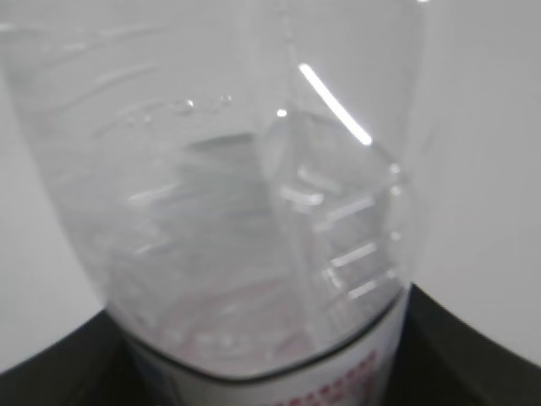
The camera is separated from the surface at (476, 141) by 300 mm.
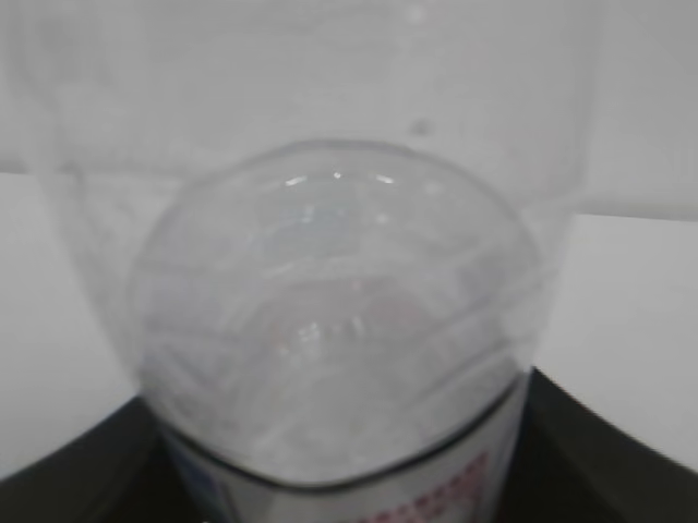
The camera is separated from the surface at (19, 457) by 232 mm.
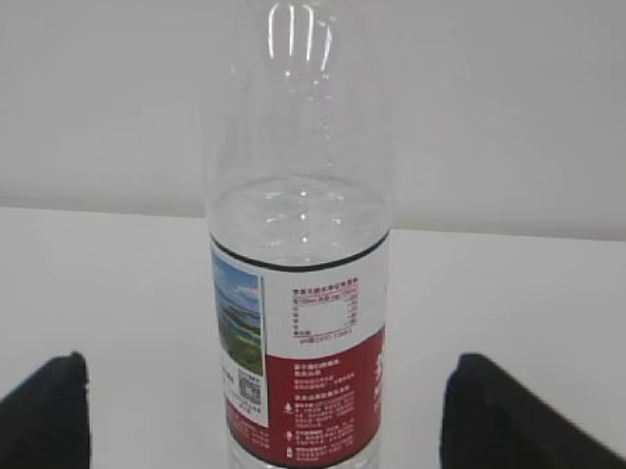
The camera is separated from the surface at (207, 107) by 457 mm.
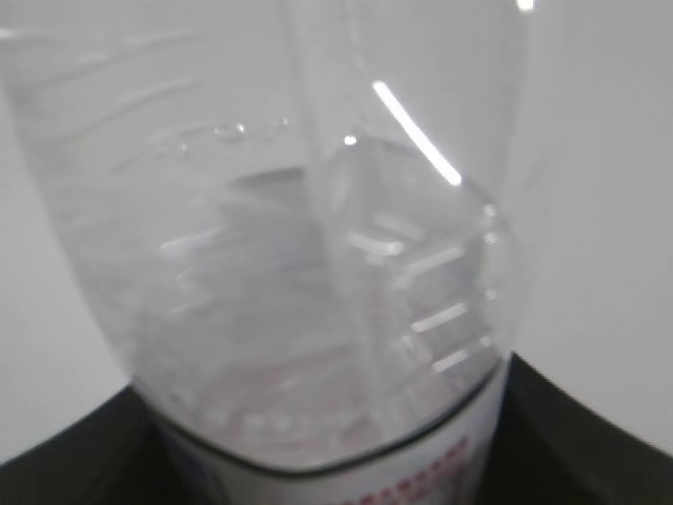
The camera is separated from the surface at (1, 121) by 316 mm.
